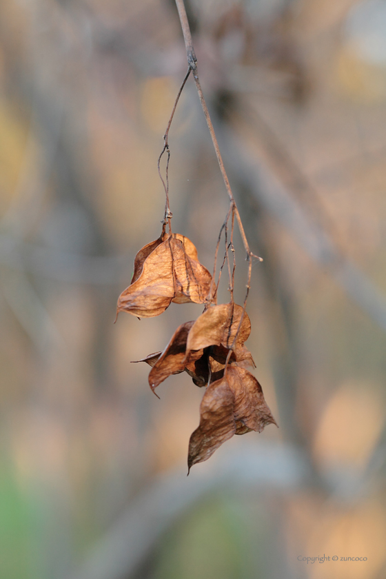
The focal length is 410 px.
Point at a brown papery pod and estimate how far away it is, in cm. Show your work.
Pixel: (229, 412)
Edge pixels: (187, 463), (255, 378)
Size in pixels = √((255 − 187)² + (463 − 378)²) = 109 px
Actual size ≈ 2.5 cm
Distance from the camera = focal length × actual size ÷ size in pixels = 410 × 2.5 ÷ 109 = 9.4 cm
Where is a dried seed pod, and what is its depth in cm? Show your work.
Pixel: (165, 278)
Edge pixels: (117, 312), (196, 254)
Size in pixels = √((196 − 117)² + (312 − 254)²) = 98 px
Actual size ≈ 2.5 cm
Distance from the camera = focal length × actual size ÷ size in pixels = 410 × 2.5 ÷ 98 = 10.5 cm
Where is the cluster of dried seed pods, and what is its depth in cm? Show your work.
Pixel: (198, 343)
Edge pixels: (154, 242), (239, 432)
Size in pixels = √((239 − 154)² + (432 − 242)²) = 208 px
Actual size ≈ 4.8 cm
Distance from the camera = focal length × actual size ÷ size in pixels = 410 × 4.8 ÷ 208 = 9.5 cm
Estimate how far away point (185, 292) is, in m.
0.103
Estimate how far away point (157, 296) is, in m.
0.100
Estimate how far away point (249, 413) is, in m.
0.095
